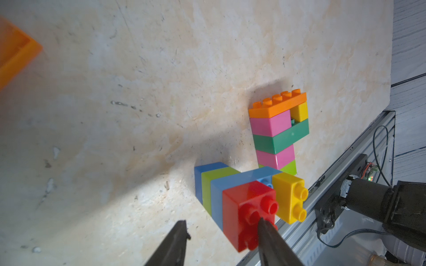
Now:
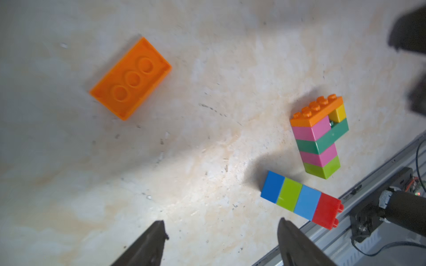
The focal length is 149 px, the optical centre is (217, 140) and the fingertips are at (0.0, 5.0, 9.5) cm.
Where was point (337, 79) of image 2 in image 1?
[298, 66]
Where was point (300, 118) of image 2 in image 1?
[258, 107]
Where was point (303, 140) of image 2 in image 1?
[260, 135]
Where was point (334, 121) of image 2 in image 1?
[296, 119]
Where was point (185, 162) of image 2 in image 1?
[98, 187]
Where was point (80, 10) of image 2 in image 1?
out of view
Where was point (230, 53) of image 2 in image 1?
[155, 26]
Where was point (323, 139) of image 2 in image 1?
[282, 137]
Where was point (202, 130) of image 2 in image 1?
[120, 139]
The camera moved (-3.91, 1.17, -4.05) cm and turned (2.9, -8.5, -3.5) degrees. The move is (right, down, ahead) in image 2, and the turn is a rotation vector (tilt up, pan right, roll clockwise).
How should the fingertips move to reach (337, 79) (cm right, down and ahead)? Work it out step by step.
Same point in image 1: (298, 66)
Lens distortion: small
Without the rotation = (298, 66) rotated by (-2.9, 8.5, 3.5) degrees = (332, 74)
Parallax in x = 332 - 337 = -5 px, too small to triangulate
Depth by eye ≈ 22.6 cm
Right of the camera ≈ 18.1 cm
Down from the camera ≈ -8.8 cm
Offset = (right, down, depth) - fingertips = (18.1, -8.8, 22.6) - (0.0, 5.0, 9.5) = (18.1, -13.8, 13.1) cm
Between the fingers? no
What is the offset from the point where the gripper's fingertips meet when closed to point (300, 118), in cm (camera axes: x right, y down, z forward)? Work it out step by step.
Same point in image 1: (258, 107)
Lens distortion: small
Without the rotation = (258, 107) rotated by (-2.9, 8.5, 3.5) degrees = (284, 117)
Parallax in x = 284 - 300 = -16 px
Pixels from centre = 284 - 217 = 67 px
Depth = (focal length · move right - pixels from centre · move ahead) / parallax = (149 · (-3.91) - 67 · (-4.05)) / (-16) = (-582.59 - (-271.35)) / (-16) = -311.24 / (-16) = 19.5 cm
Right of the camera ≈ 10.7 cm
Down from the camera ≈ -2.7 cm
Offset = (right, down, depth) - fingertips = (10.7, -2.7, 19.5) - (0.0, 5.0, 9.5) = (10.7, -7.7, 10.0) cm
Between the fingers? no
